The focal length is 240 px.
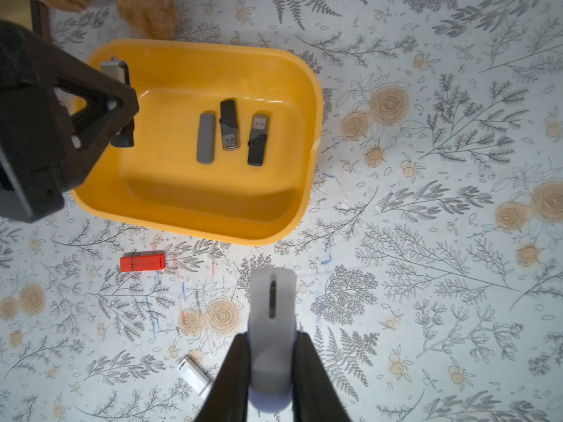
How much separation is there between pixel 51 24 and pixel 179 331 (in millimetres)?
418

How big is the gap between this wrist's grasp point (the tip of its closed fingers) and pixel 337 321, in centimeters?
18.9

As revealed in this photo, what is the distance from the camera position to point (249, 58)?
0.721 feet

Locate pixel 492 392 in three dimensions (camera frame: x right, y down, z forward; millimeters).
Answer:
(210, 169, 246)

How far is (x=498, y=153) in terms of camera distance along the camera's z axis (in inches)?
9.88

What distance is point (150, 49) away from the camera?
0.227 meters

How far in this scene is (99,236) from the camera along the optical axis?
0.294 metres

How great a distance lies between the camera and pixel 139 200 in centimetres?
28.2

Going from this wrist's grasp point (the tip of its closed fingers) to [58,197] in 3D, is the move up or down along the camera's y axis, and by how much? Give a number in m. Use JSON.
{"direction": "up", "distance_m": 0.057}

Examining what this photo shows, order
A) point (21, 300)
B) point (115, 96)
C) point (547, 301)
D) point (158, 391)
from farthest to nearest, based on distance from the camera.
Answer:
1. point (21, 300)
2. point (158, 391)
3. point (547, 301)
4. point (115, 96)

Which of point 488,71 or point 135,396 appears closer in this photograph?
point 488,71

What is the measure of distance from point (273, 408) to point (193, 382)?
242 millimetres

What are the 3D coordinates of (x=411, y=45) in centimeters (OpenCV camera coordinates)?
(13.9, -16.7, 26.2)

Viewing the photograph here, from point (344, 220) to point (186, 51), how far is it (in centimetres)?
22.5

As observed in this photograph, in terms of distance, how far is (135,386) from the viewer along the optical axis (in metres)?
0.283

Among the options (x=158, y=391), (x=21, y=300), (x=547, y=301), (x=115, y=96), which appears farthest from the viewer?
(x=21, y=300)

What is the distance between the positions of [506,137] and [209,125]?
314 mm

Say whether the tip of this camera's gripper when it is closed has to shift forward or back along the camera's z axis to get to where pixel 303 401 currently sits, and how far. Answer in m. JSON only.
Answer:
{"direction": "back", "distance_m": 0.030}

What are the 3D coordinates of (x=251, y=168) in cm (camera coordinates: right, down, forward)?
(-3.5, -4.6, 27.2)

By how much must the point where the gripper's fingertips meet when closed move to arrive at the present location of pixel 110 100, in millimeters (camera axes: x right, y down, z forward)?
(-105, -116, 50)

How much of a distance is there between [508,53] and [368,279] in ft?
0.850

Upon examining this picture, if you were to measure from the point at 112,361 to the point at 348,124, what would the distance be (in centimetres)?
39.1

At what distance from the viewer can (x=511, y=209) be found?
249 millimetres

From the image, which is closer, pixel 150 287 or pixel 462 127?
pixel 462 127

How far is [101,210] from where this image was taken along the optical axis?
0.740ft

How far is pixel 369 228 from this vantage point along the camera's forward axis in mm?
261

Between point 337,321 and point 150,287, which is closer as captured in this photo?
point 337,321
